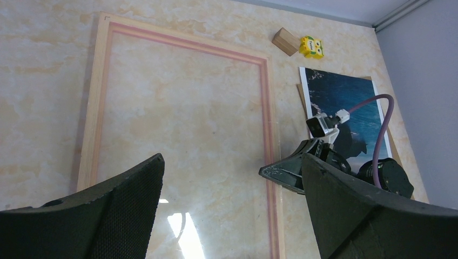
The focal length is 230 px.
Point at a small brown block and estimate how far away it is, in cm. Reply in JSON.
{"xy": [285, 40], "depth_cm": 54.0}
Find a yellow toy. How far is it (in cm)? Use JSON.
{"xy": [310, 48], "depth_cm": 58.5}
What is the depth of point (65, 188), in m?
0.317
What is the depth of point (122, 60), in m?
0.392
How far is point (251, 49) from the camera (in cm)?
51.4
